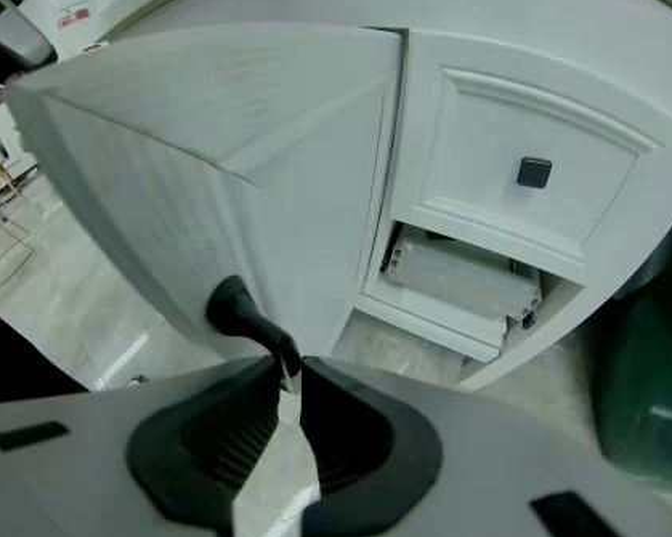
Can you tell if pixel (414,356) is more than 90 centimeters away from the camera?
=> nope
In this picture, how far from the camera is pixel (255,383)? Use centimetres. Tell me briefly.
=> Maybe 8.7 centimeters.
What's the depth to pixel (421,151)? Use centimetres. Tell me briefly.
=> 24.3 centimeters.
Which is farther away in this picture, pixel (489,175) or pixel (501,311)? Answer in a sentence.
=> I'd go with pixel (501,311).
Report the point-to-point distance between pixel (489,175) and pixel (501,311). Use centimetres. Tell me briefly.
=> Somewhere around 27.3 centimeters.
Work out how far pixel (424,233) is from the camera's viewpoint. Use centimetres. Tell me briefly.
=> Close to 39.2 centimeters.
